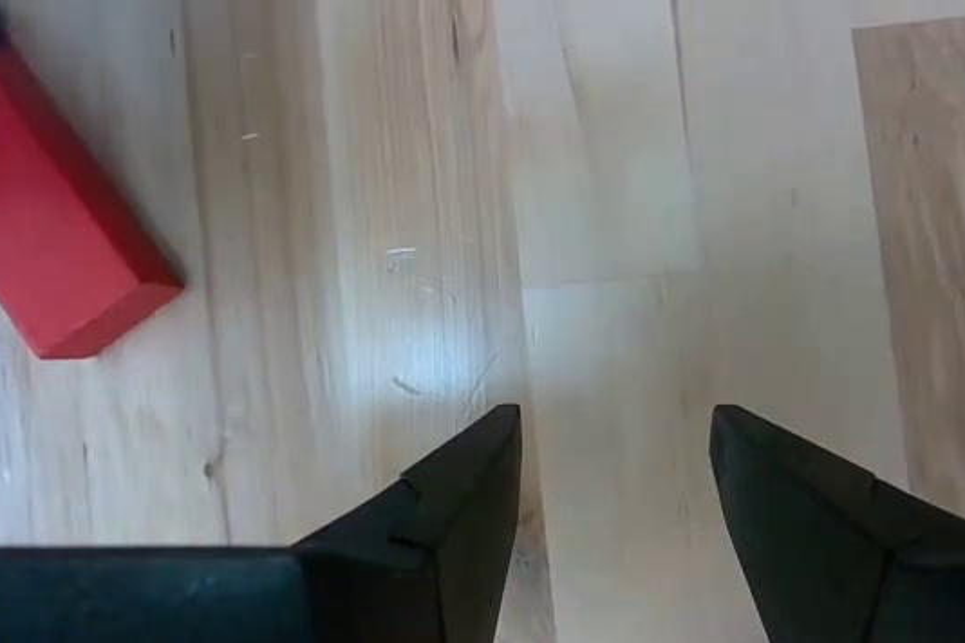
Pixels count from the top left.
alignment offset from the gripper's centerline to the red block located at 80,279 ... left by 12 centimetres / up by 2 centimetres
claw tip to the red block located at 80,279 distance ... 12 centimetres
